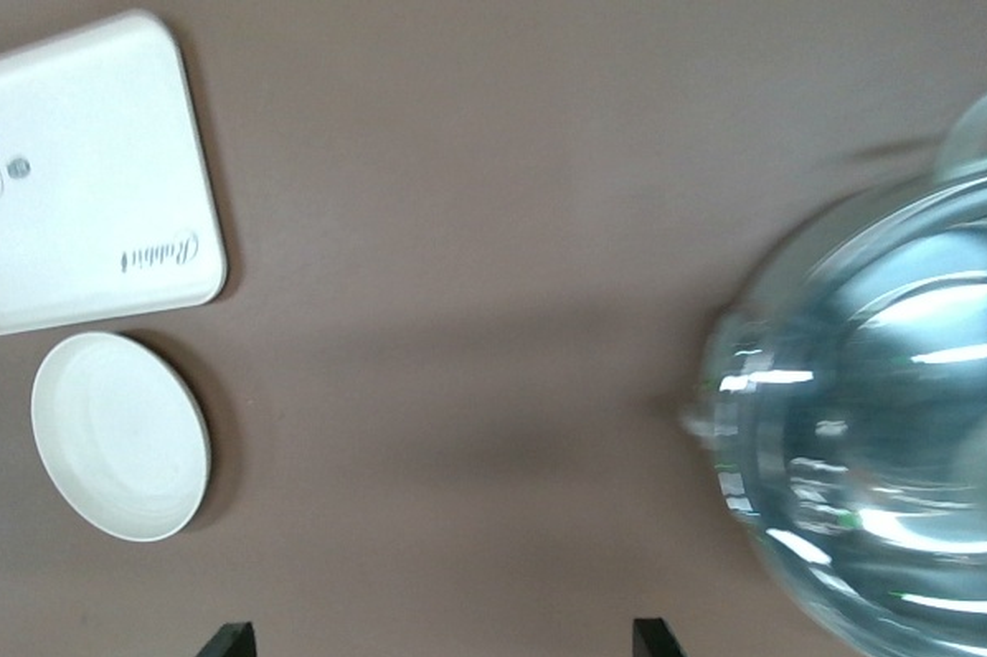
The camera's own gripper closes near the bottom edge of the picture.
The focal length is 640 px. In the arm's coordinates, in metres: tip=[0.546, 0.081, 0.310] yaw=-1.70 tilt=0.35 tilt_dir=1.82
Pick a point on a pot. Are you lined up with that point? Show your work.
Pot: at (897, 446)
Where the gripper would land: (610, 380)
Gap right in the picture: about 0.170 m
Gap up in the picture: about -0.020 m
Picture right, in the arm's axes = (cos(yaw), sin(yaw)) = (cos(-1.70), sin(-1.70)) = (-0.129, -0.992)
Picture up, in the arm's axes = (-sin(yaw), cos(yaw)) = (0.992, -0.129)
Move = gap right * picture right + gap up * picture up = 0.170 * (-0.129, -0.992) + (-0.020) * (0.992, -0.129) = (-0.042, -0.166) m
New position = tip + move = (0.546, 0.081) + (-0.042, -0.166) = (0.504, -0.085) m
Distance to move = sqrt((-0.042)^2 + (-0.166)^2) = 0.171 m
Lined up (within 0.02 m)? 0.171 >= 0.02, so no
